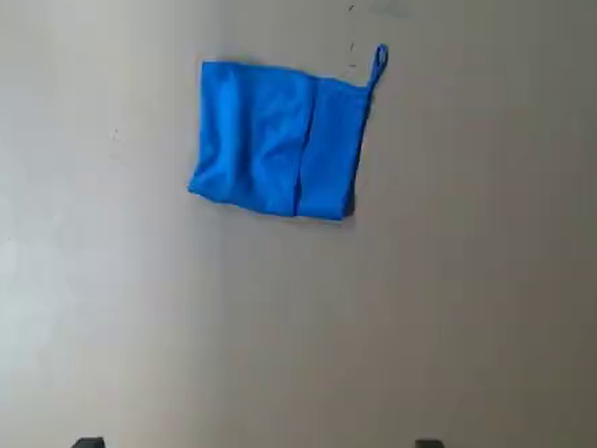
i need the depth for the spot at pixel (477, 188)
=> 0.566 metres
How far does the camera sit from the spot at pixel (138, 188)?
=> 0.573 metres
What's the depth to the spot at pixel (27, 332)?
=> 0.593 metres
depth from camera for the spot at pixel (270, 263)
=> 0.579 metres
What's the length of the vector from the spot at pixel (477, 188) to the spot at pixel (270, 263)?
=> 0.239 metres
